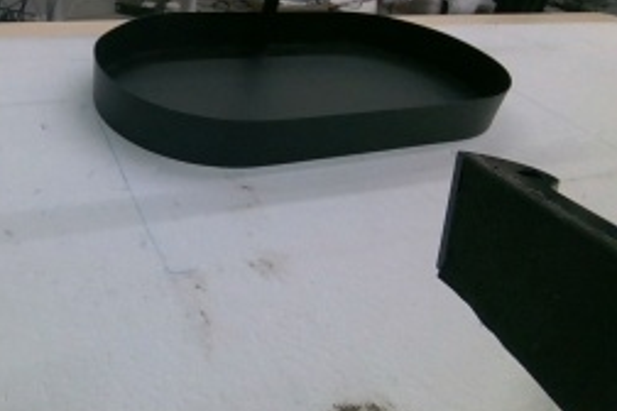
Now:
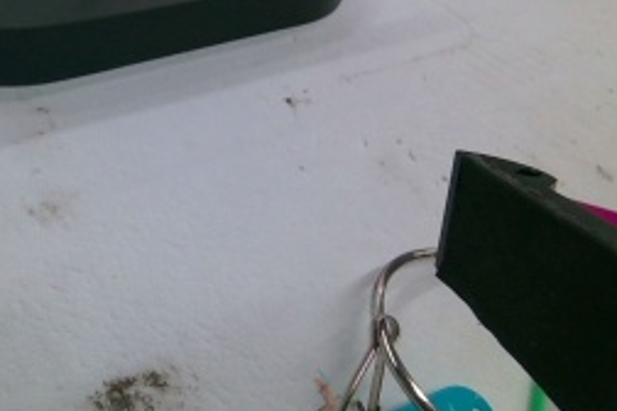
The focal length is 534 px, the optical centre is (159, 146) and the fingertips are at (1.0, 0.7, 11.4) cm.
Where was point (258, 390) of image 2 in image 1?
out of view
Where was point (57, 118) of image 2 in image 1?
[260, 195]
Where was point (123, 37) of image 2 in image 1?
[312, 136]
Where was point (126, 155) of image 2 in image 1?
[321, 230]
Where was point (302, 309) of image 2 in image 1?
[498, 376]
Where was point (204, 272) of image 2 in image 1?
[404, 332]
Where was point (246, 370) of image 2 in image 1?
out of view
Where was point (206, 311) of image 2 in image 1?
[412, 364]
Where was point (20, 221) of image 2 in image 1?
[244, 271]
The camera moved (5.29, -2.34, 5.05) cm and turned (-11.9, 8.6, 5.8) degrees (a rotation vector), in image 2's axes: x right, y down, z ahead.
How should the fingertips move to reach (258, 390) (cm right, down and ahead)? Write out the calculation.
Same point in image 1: out of view, so can't triangulate
Estimated depth: about 15.4 cm
Right of the camera = (x - centre x) * depth / focal length = (258 - 159) * 15.4 / 534 = 2.9 cm
Down from the camera = (y - centre y) * depth / focal length = (390 - 146) * 15.4 / 534 = 7.0 cm
Offset = (right, down, depth) - fingertips = (2.9, 7.0, 15.4) - (1.0, 0.7, 11.4) = (1.9, 6.3, 4.0) cm
Between the fingers? no
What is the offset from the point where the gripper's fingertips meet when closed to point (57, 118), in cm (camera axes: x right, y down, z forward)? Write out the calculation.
Same point in image 1: (260, 195)
Lens distortion: small
Corrected for the turn = (260, 195) rotated by (11.9, -8.6, -5.8) degrees = (178, 77)
Parallax in x = 178 - 57 = 121 px
Pixels from centre = 178 - 159 = 19 px
Depth = (focal length * move right - pixels from centre * move ahead) / parallax = (534 * 5.29 - 19 * 5.05) / 121 = (2824.86 - 95.95) / 121 = 2728.91 / 121 = 22.6 cm
Right of the camera = (x - centre x) * depth / focal length = (57 - 159) * 22.6 / 534 = -4.3 cm
Down from the camera = (y - centre y) * depth / focal length = (118 - 146) * 22.6 / 534 = -1.2 cm
Offset = (right, down, depth) - fingertips = (-4.3, -1.2, 22.6) - (1.0, 0.7, 11.4) = (-5.3, -1.9, 11.2) cm
Between the fingers? no
